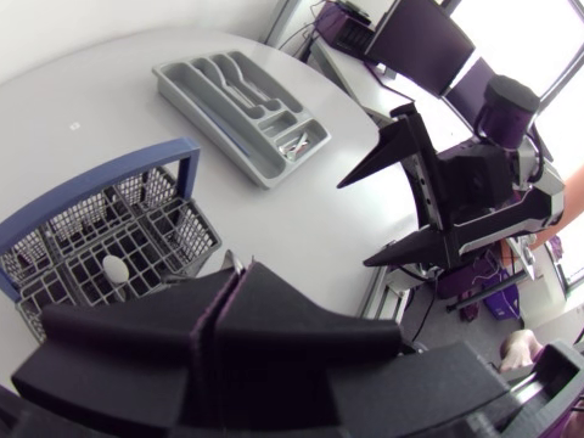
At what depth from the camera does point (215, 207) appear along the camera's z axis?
1.454 feet

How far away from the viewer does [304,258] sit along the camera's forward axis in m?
0.483

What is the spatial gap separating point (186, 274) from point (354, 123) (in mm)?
752

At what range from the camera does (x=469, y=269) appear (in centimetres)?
148.8

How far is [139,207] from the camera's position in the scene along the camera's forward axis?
26.3 cm

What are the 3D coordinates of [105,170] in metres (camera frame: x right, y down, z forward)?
(-0.127, -0.032, 0.156)

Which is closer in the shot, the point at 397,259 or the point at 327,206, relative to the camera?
the point at 397,259

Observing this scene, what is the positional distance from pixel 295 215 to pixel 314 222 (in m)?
0.044

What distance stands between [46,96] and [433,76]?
167.1 cm

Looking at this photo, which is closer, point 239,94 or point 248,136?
point 248,136

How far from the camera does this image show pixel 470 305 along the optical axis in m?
1.865

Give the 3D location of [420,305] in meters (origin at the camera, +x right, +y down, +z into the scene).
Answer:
(0.879, 0.593, 1.666)

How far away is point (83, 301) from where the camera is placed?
0.186 metres

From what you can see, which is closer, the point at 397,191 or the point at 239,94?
the point at 239,94

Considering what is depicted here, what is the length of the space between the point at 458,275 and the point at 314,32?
1.711 metres

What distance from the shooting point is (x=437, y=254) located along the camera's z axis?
23.6 cm

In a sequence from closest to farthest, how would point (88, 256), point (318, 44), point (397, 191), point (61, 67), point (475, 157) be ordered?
point (475, 157)
point (88, 256)
point (61, 67)
point (397, 191)
point (318, 44)

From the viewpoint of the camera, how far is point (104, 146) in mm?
383

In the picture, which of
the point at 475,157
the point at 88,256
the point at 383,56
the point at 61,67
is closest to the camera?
the point at 475,157

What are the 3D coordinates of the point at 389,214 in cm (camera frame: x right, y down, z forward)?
(25.3, -0.8, 68.0)

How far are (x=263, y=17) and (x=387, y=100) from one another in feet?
2.422

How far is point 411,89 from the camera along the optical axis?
4.913 feet

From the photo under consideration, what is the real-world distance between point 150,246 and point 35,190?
10.20 inches
